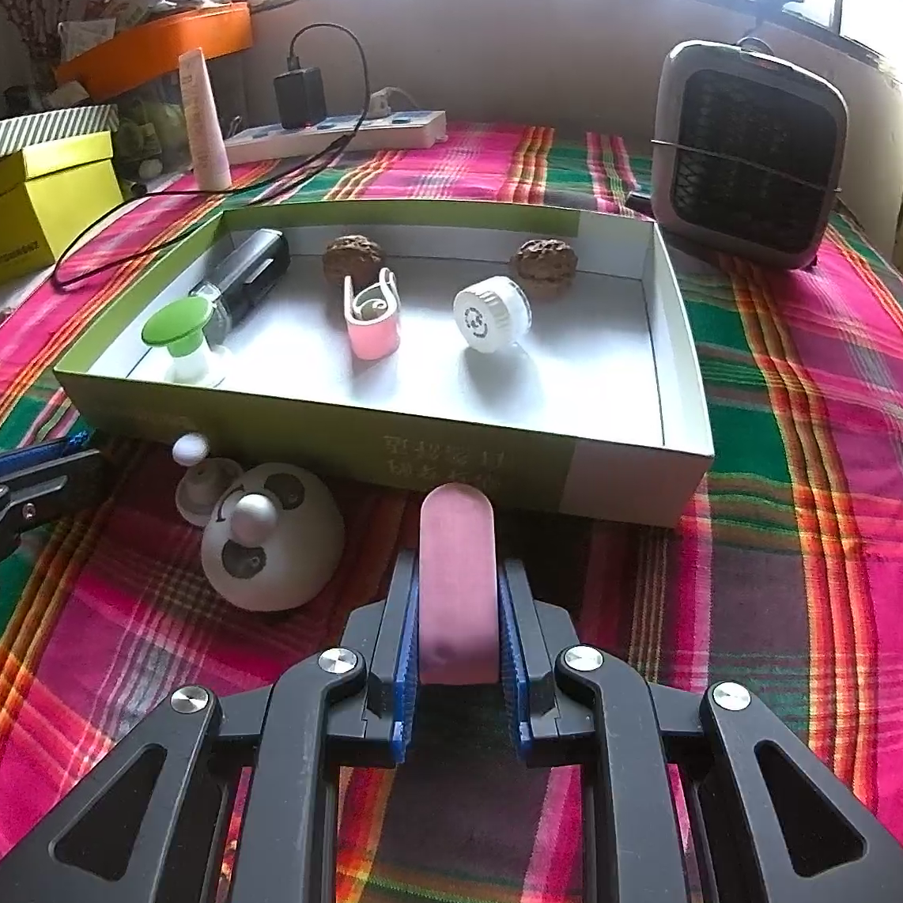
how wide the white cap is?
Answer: About 2.9 cm.
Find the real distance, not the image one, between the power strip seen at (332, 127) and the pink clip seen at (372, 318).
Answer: About 35.0 cm.
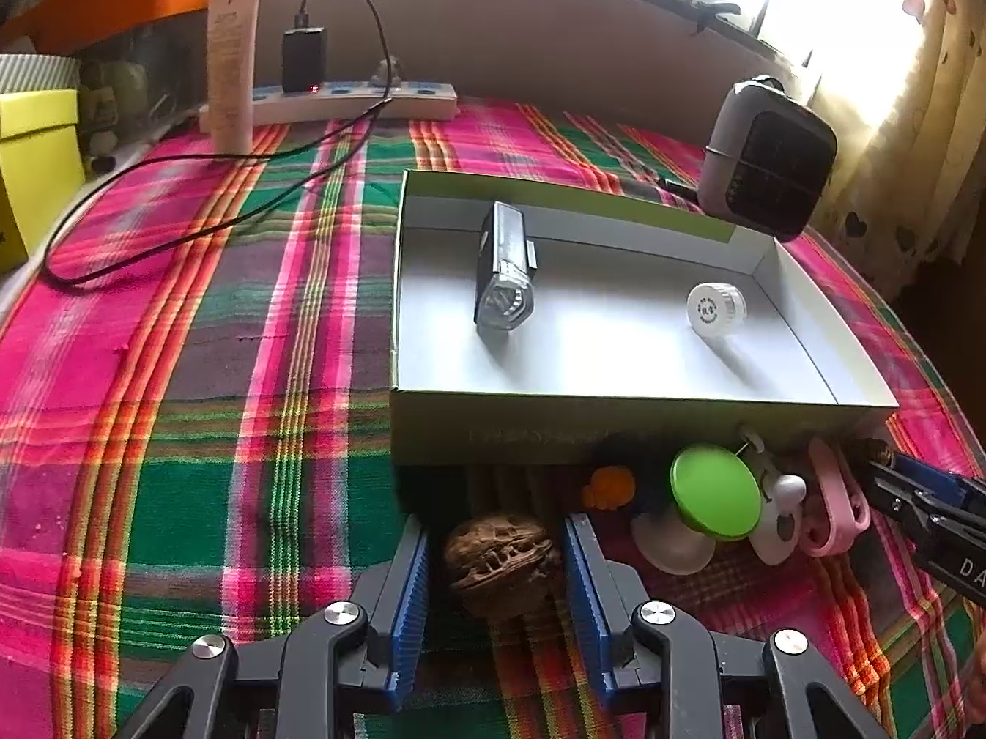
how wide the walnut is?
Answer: About 2.8 cm.
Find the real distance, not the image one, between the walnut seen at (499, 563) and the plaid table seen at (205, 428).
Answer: About 11.0 cm.
